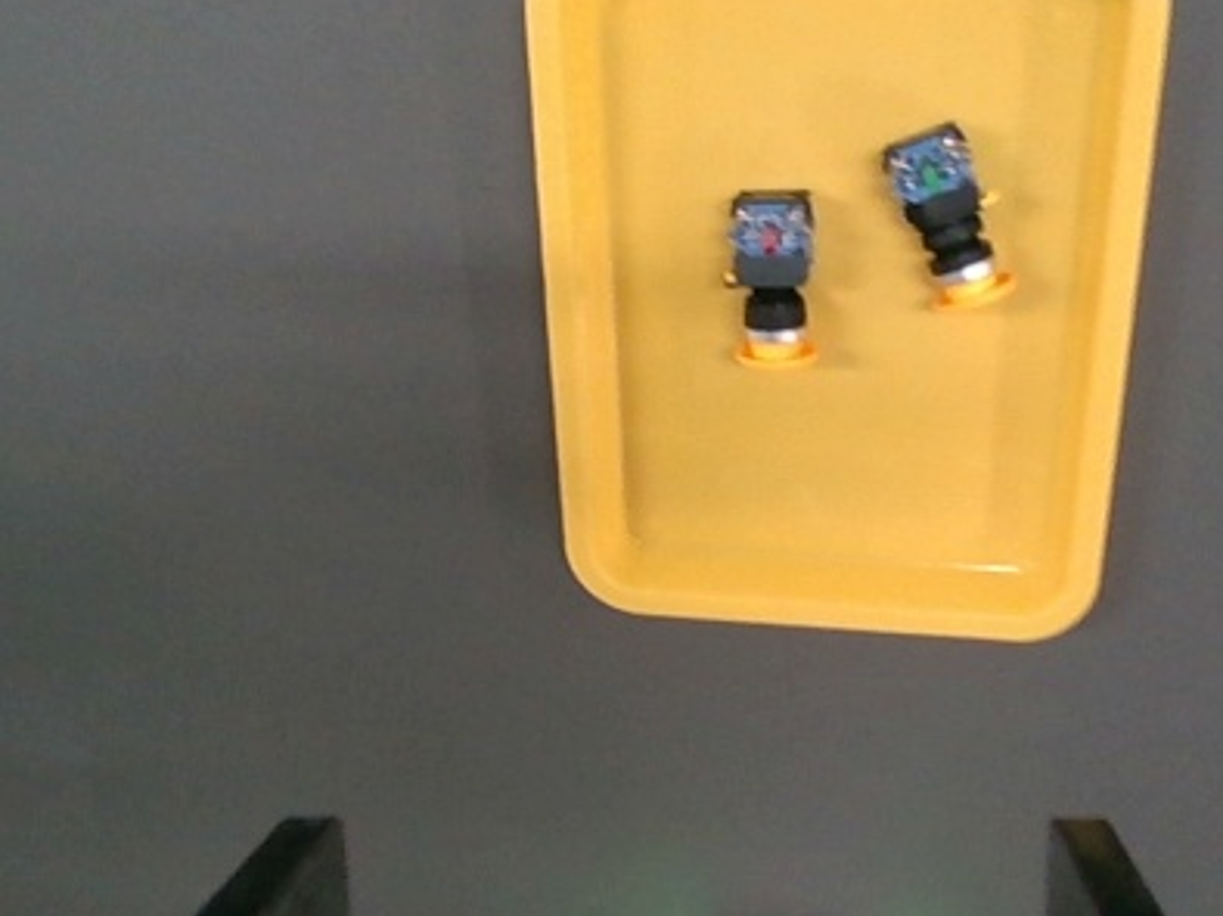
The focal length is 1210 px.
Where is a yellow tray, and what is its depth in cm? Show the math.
Location: (901, 482)
Edges: (547, 277), (1134, 277)
Span in pixels = 1134 − 547 = 587 px
Actual span ≈ 26.5 cm
Distance = focal length × actual span / span in pixels = 1210 × 26.5 / 587 = 54.6 cm
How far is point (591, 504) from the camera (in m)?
0.610
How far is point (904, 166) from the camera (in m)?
0.518
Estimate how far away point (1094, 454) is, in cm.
56.0
